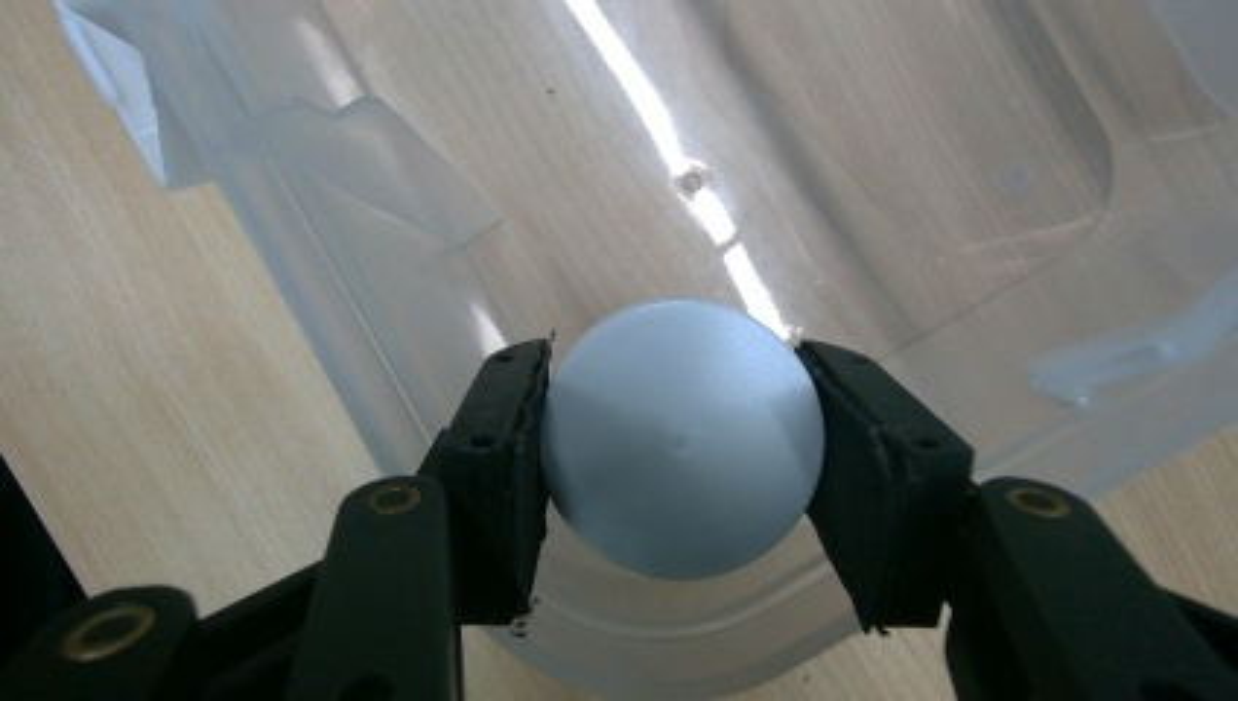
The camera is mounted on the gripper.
To grasp the pale ball, the gripper must open about 3.8 cm.
